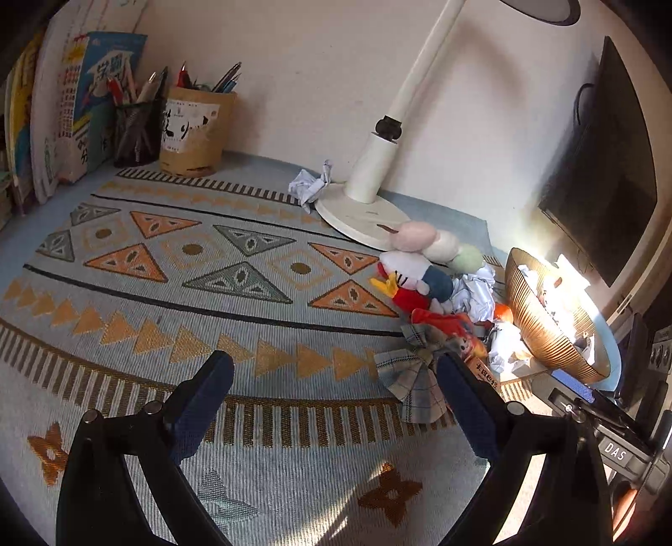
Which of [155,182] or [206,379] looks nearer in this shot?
[206,379]

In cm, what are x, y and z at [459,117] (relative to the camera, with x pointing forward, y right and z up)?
(35.3, 22.5, 29.0)

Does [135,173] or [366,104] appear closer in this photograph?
[135,173]

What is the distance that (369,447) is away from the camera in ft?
0.439

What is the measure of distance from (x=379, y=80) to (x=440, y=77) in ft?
0.357

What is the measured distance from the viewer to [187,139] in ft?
0.821

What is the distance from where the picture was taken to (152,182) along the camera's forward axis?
25.5 cm

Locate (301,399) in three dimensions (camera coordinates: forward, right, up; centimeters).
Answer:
(14.5, -1.9, -7.3)

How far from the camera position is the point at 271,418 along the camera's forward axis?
0.423 ft

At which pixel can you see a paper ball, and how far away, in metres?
(309, 187), 0.296 metres

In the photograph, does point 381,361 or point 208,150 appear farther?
point 208,150

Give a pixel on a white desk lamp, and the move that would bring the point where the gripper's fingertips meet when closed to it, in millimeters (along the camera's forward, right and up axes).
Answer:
(366, 209), offset (220, 47, 133)

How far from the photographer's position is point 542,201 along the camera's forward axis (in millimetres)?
382

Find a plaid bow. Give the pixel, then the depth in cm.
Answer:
(413,378), 16.7 cm

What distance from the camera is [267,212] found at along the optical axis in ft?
0.943

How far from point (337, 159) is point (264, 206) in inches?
6.87

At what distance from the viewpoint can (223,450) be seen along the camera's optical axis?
0.344 ft

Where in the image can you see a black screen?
(605, 185)

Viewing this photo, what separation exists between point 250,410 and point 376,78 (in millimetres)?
438

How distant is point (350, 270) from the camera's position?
261 millimetres

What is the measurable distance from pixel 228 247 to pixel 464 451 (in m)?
0.265
